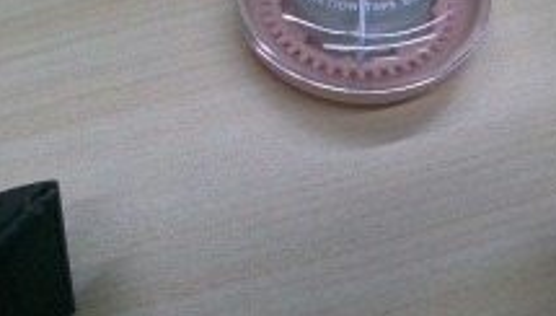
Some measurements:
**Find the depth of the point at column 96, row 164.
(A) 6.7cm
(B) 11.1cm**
(B) 11.1cm

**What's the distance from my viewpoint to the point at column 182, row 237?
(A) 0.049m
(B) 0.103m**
(B) 0.103m

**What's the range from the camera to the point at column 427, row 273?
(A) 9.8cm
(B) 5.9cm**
(A) 9.8cm

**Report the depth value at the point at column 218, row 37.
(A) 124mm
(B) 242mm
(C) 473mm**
(A) 124mm

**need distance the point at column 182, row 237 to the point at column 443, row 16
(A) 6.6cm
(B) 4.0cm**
(A) 6.6cm

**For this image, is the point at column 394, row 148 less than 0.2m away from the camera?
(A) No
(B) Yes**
(B) Yes

